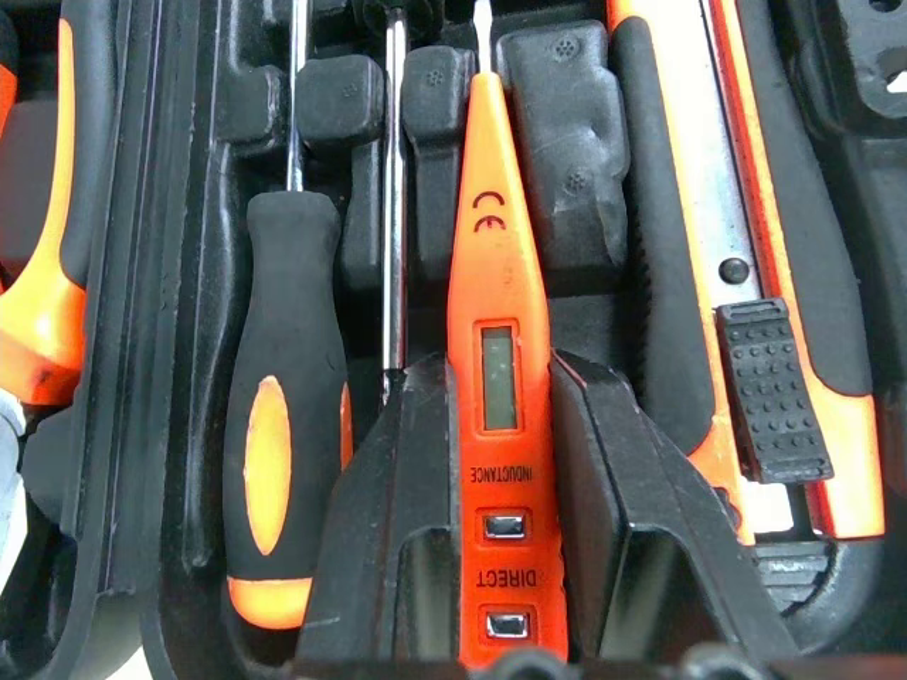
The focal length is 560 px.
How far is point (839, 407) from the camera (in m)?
0.091
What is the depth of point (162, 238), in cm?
10.6
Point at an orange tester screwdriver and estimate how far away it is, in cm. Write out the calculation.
Position in the image: (493, 353)
Endpoints: (449, 334), (548, 331)
Apparent size = √((548 − 449)² + (334 − 331)²) = 99 px
Physical size ≈ 1.6 cm
Distance from the camera = focal length × physical size ÷ apparent size = 560 × 1.6 ÷ 99 = 9.1 cm
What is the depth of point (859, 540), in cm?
9.0
